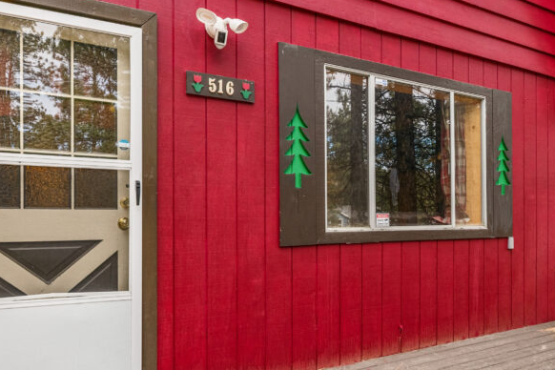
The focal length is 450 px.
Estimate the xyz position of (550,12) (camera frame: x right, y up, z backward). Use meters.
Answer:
(2.50, 1.56, -4.10)

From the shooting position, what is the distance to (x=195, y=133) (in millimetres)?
2482

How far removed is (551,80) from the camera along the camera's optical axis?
13.3 feet

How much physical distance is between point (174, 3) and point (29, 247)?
1416 mm

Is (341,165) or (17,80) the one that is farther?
(341,165)

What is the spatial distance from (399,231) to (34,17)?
94.2 inches

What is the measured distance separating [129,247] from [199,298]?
0.46 metres

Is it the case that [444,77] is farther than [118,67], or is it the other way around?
[444,77]

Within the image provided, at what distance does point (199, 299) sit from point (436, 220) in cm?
189

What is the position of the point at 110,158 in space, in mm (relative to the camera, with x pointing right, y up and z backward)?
(-811, 119, -2294)

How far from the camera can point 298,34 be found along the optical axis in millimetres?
2847

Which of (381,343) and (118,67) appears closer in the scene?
(118,67)

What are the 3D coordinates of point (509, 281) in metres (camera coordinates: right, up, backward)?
(1.97, -0.82, -3.64)

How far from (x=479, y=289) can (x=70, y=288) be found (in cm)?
292

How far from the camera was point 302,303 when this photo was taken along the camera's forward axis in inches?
106

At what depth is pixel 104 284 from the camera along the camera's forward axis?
2.23 meters

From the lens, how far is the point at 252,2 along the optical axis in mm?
2711

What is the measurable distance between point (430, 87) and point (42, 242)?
2.72m

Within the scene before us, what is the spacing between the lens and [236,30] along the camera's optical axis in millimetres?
2422

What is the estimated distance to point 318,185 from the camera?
9.15 ft

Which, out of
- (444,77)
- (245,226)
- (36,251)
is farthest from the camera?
(444,77)

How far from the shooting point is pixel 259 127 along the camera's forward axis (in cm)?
267

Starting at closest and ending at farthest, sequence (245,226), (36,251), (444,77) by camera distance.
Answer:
1. (36,251)
2. (245,226)
3. (444,77)
